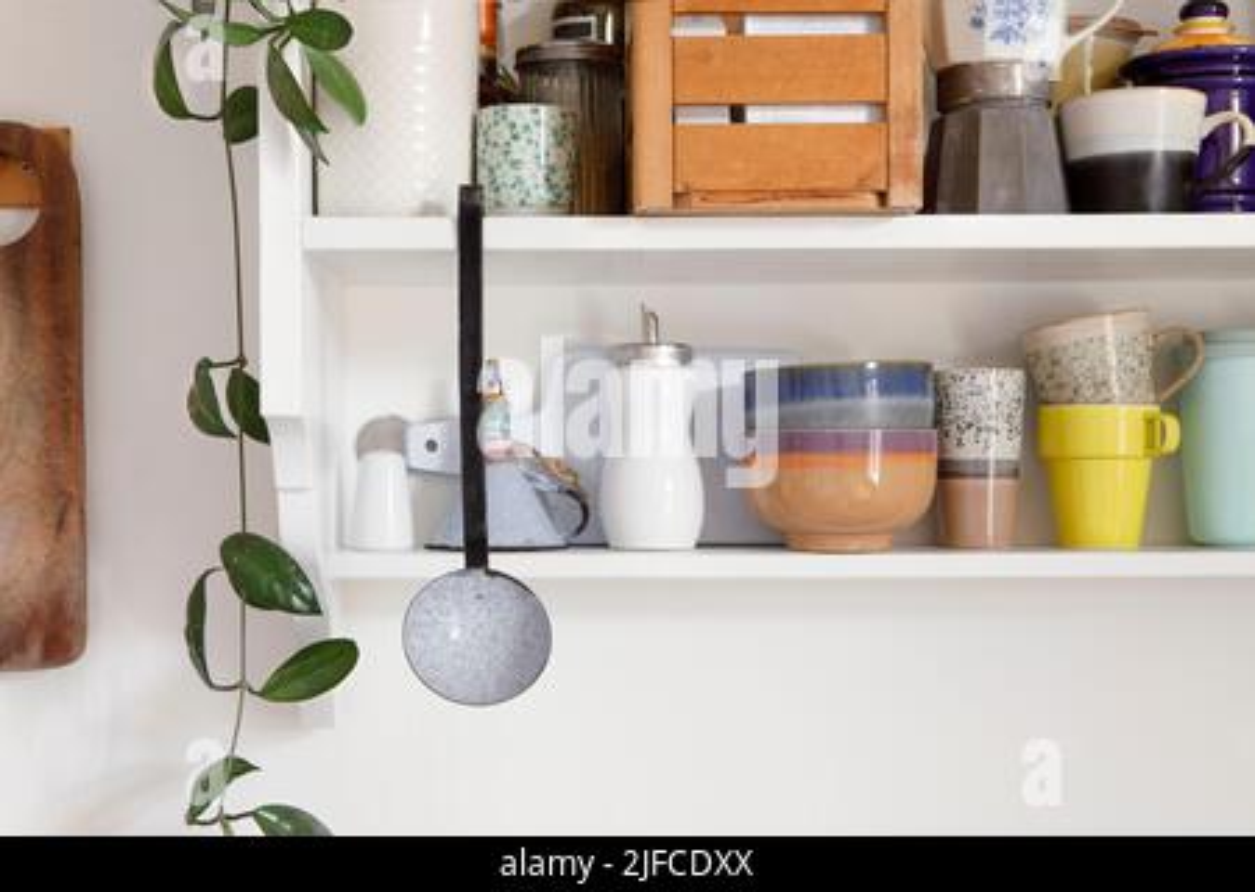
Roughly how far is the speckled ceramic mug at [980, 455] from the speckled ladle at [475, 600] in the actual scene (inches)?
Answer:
roughly 13.9 inches
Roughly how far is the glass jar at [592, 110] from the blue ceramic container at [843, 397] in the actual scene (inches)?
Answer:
roughly 10.1 inches
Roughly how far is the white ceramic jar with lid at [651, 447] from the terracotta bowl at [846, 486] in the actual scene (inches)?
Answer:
roughly 5.4 inches
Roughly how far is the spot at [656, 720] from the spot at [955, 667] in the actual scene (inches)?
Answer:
roughly 8.5 inches
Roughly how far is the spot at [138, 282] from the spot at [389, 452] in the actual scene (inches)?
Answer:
roughly 8.7 inches
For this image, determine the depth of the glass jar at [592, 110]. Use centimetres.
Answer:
I'd estimate 162.3 centimetres.
